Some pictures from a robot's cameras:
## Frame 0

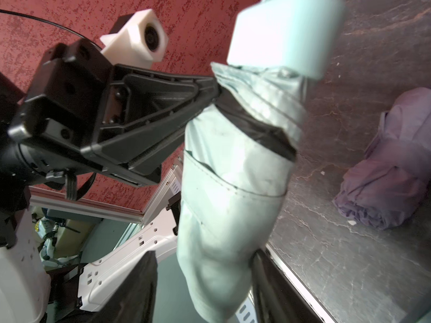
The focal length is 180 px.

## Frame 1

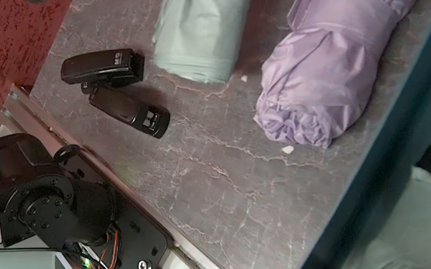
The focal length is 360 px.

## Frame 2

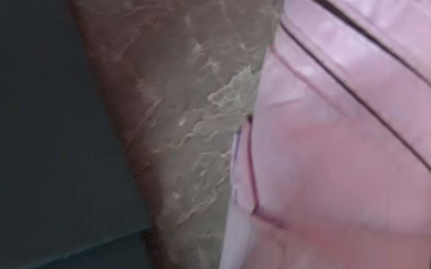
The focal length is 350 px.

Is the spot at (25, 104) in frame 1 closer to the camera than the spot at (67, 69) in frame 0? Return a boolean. False
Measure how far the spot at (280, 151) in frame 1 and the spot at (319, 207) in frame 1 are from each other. ~5.4 cm
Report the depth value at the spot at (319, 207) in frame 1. ~29.6 cm
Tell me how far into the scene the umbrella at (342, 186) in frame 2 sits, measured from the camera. ~8.6 cm
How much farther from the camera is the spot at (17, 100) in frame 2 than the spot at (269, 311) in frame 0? 4.1 cm
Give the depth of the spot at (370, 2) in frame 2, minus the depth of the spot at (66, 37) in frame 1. -42.7 cm
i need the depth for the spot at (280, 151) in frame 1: ~32.2 cm
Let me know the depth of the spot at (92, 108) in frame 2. ~14.4 cm
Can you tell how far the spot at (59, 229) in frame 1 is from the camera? ~29.6 cm
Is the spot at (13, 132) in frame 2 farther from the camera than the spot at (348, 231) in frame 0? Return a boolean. False
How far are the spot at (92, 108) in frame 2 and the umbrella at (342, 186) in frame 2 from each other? ~9.6 cm
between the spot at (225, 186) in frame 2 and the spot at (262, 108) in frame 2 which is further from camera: The spot at (225, 186) in frame 2
